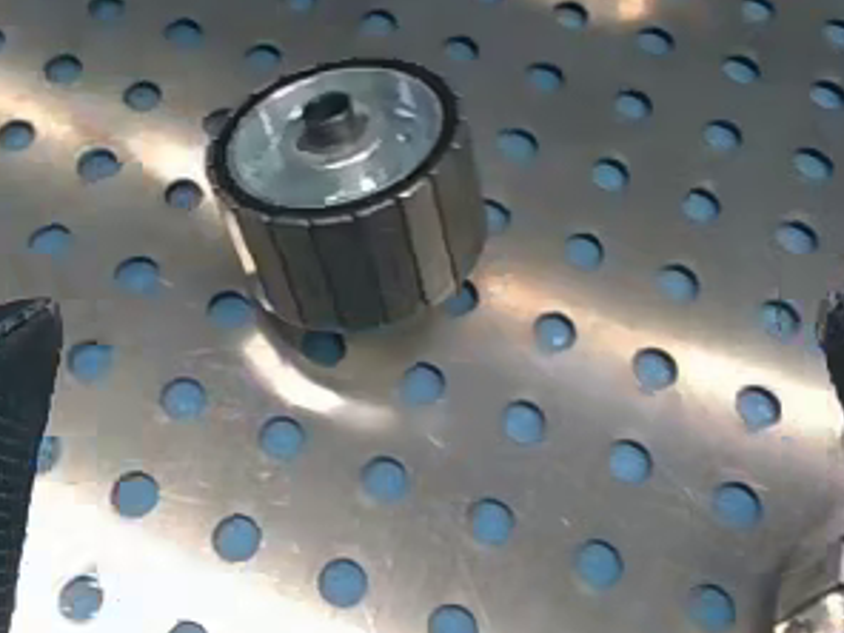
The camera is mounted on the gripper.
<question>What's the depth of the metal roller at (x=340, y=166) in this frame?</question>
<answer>About 15.9 centimetres.</answer>
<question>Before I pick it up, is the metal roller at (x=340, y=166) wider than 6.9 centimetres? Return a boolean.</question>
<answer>False</answer>
